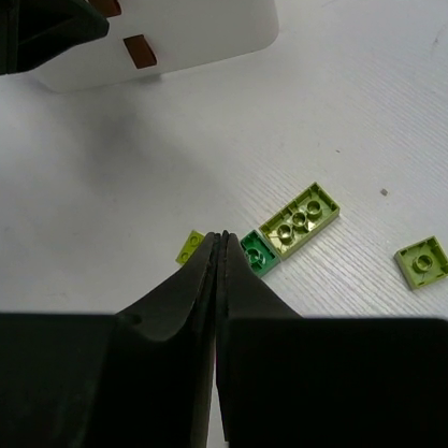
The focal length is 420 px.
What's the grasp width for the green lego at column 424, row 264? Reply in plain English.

It measures about 3.5 cm.

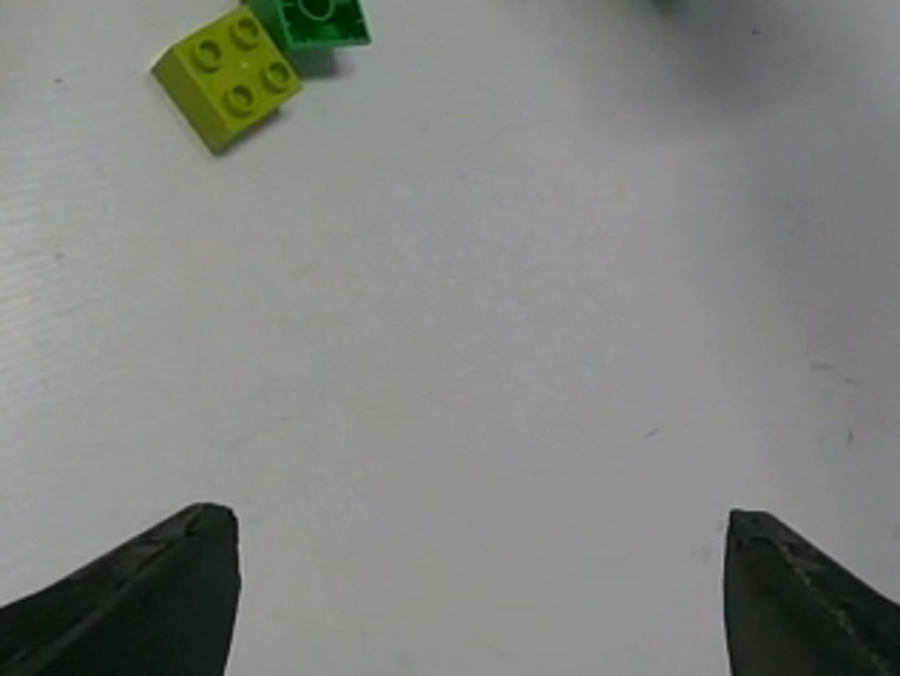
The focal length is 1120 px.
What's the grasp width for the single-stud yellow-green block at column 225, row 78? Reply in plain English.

It measures about 3.6 cm.

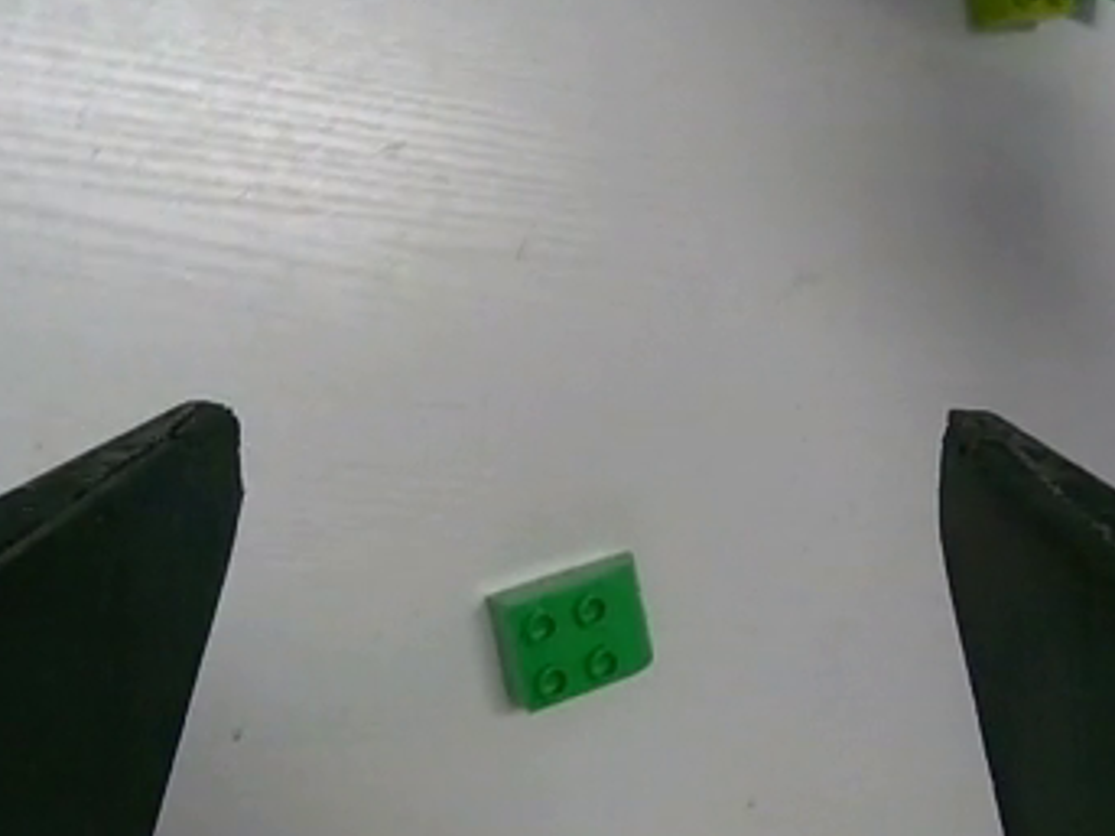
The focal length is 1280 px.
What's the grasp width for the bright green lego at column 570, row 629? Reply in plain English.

It measures about 4.4 cm.

